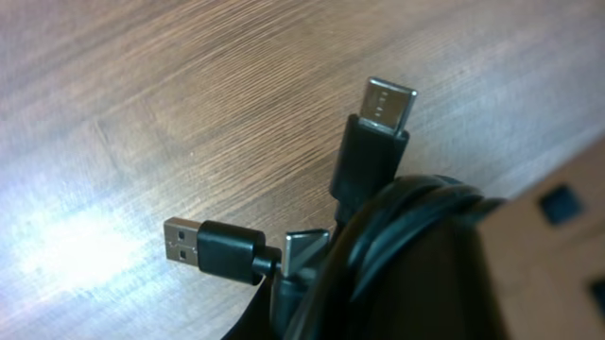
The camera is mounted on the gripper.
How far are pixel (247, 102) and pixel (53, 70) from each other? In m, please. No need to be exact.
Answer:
0.14
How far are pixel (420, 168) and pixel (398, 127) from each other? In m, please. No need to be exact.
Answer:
0.13
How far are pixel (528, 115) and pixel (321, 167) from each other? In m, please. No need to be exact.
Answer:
0.18
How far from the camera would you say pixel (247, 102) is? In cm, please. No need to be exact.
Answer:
23
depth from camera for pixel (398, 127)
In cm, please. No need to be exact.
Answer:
12
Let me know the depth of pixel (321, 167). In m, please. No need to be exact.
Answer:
0.23
